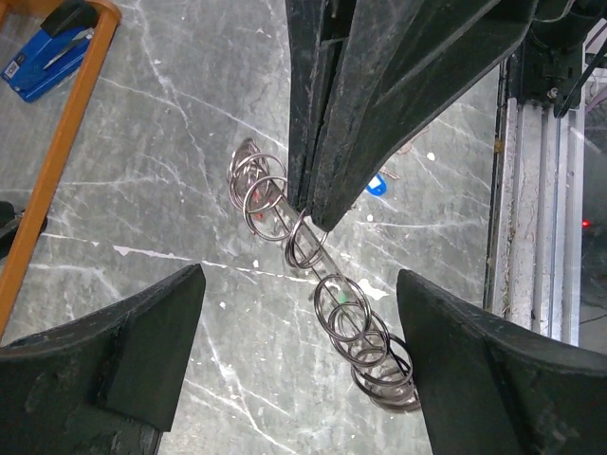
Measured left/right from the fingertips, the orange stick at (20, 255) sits 336 mm left.
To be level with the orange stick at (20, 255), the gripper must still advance 170 mm.
